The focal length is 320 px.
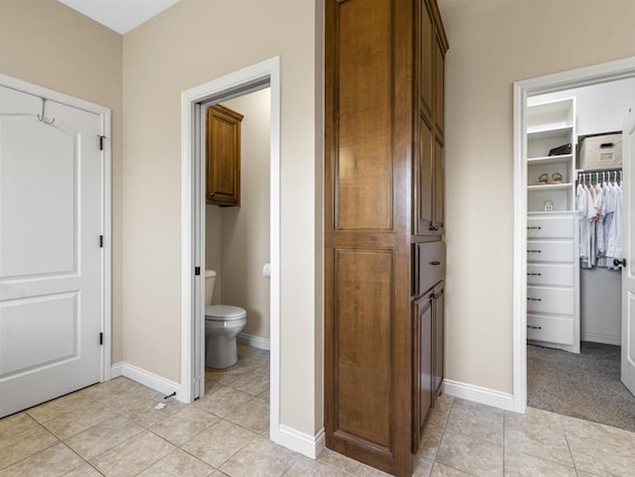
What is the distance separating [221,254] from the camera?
3567 millimetres

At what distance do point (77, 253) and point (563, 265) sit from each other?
418cm

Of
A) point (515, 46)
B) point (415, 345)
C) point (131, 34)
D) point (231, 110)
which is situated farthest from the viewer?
point (231, 110)

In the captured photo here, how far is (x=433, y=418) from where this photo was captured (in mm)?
1972

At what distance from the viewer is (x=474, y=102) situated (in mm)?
2139

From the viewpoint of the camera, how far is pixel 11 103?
2.09m

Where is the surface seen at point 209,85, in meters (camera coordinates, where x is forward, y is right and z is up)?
(2.12, -0.70, 1.00)

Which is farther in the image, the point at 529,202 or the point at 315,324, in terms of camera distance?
the point at 529,202

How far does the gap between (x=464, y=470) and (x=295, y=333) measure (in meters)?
1.04

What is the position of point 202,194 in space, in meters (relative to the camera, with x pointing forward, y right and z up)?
(2.26, -0.80, 0.30)

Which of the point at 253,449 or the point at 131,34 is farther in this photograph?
the point at 131,34

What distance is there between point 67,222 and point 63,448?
56.5 inches

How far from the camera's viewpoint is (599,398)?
2185 mm

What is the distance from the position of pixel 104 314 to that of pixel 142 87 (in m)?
1.79

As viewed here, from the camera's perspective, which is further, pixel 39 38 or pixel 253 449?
pixel 39 38

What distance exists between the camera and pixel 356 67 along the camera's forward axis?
159 centimetres

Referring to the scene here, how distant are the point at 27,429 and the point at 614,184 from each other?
5099mm

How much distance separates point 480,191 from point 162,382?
260 centimetres

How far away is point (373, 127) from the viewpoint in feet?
5.07

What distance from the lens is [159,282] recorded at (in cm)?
239

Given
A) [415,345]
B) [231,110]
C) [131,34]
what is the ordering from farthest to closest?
[231,110] → [131,34] → [415,345]

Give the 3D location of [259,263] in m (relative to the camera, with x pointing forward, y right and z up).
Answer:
(3.30, -0.59, -0.25)

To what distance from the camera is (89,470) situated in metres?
1.58
